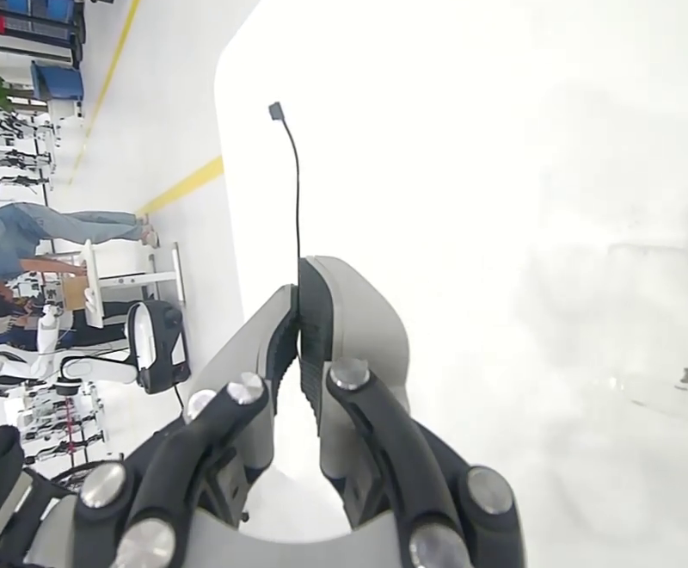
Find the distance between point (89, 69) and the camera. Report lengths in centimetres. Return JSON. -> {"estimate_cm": 380.9}
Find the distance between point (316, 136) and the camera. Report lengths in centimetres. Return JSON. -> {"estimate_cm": 38.0}
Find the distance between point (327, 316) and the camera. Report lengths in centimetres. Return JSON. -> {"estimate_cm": 10.5}
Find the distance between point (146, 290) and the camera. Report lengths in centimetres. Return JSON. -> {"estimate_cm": 310.4}
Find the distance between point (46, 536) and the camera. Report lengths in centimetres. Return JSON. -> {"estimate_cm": 20.4}
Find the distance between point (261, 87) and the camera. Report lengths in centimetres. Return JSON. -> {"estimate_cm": 44.2}
